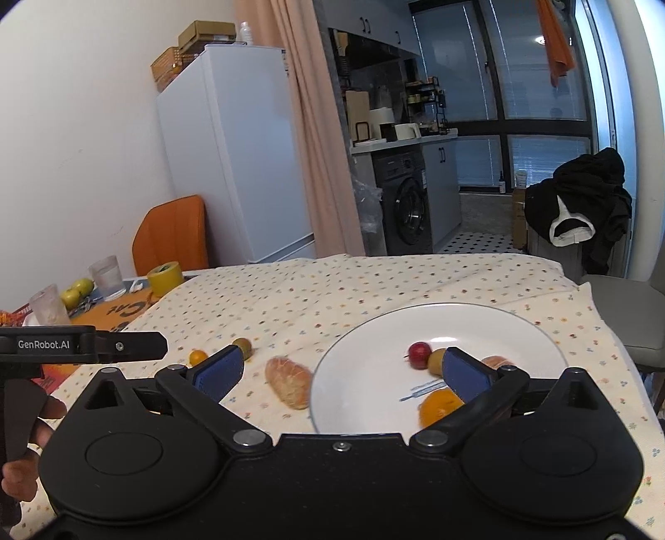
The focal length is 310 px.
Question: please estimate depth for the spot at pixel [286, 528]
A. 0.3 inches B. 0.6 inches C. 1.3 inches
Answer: C

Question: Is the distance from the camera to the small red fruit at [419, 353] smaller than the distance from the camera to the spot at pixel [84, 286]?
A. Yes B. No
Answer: A

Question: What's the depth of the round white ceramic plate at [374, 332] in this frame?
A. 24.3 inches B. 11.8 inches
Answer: B

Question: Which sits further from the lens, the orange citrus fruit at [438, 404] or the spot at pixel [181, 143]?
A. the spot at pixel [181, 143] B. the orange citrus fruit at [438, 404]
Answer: A

